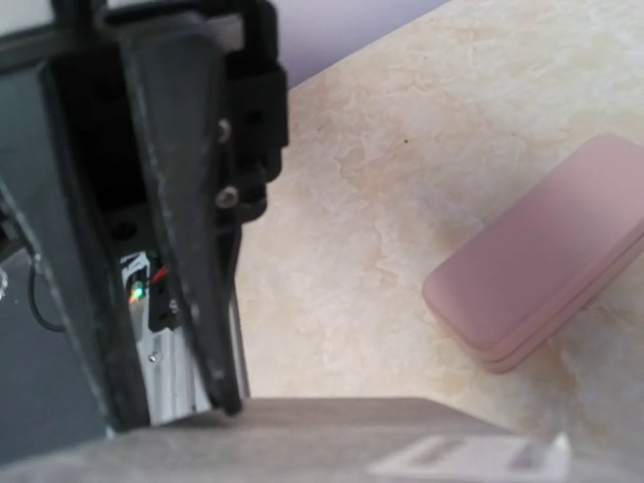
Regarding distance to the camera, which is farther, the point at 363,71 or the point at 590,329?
the point at 363,71

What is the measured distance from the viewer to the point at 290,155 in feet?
1.650

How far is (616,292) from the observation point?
0.872 ft

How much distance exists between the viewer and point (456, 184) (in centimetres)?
37.6

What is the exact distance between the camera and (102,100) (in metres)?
0.114

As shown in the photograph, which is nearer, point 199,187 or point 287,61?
point 199,187

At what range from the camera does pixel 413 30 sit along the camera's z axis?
1.800 ft

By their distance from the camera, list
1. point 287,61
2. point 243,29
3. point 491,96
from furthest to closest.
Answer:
point 287,61 → point 491,96 → point 243,29

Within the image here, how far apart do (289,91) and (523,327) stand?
0.430 m

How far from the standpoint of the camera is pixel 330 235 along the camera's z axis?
404 mm

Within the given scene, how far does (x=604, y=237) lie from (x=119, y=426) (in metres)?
0.259

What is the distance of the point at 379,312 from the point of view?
337 millimetres

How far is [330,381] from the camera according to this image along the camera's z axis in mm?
321

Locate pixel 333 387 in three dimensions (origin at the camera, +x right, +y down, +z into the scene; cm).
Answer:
(1.0, 9.2, 31.7)

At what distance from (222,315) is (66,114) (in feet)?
0.210

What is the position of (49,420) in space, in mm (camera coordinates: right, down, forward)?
(-244, 163, 423)

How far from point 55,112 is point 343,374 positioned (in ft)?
0.846

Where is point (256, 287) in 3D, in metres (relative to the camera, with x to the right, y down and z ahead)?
(-0.049, 0.036, 0.408)

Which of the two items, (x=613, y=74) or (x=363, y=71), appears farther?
(x=363, y=71)

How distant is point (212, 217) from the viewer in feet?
0.315

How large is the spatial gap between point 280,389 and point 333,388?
0.040 meters

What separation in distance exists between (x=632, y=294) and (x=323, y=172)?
278 mm

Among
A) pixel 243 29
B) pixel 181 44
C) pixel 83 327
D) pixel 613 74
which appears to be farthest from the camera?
pixel 613 74
